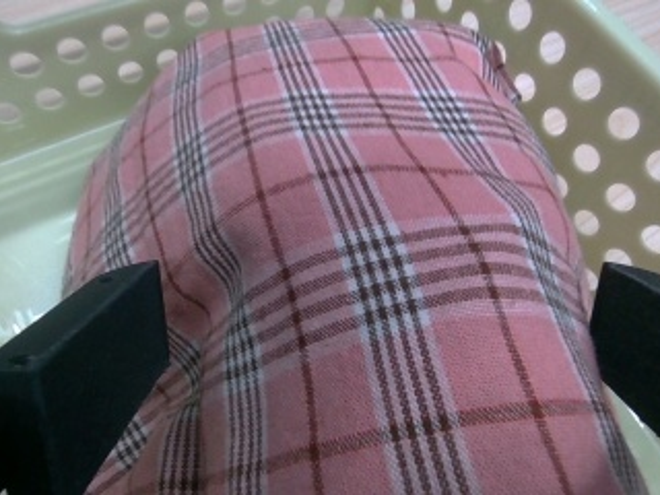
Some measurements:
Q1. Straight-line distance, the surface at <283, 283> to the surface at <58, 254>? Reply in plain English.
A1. It comes to 0.120m.

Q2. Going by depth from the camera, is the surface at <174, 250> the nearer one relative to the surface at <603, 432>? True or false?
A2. false

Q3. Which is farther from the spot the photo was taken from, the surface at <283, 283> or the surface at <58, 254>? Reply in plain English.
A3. The surface at <58, 254> is deeper.

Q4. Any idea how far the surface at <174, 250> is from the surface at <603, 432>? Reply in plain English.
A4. Around 0.091m, point to point.

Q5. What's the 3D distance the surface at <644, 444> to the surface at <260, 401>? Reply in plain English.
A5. Around 0.145m.

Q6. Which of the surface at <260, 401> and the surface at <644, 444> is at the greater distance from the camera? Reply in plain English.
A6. Farther: the surface at <644, 444>

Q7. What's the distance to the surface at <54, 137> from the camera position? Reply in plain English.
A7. Depth: 0.174m.

